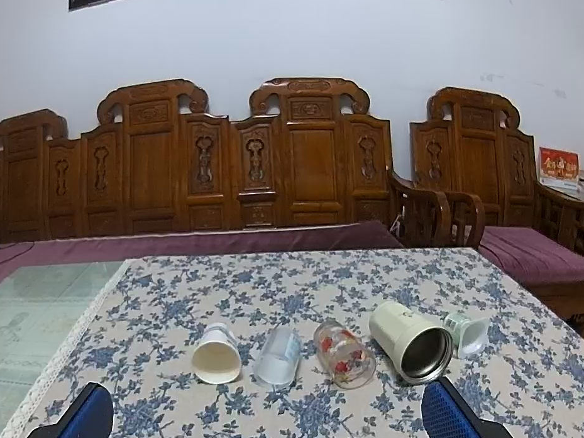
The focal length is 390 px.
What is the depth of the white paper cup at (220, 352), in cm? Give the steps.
True size ≈ 6.7 cm
Endpoints: (191, 358), (237, 349)
Size in pixels = sqrt((237 - 191)^2 + (358 - 349)^2) = 47 px
Distance from the camera = focal length * true size / size in pixels = 390 * 6.7 / 47 = 55.6 cm
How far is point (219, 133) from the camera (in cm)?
160.3
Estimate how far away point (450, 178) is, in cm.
162.1
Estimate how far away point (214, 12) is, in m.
1.443
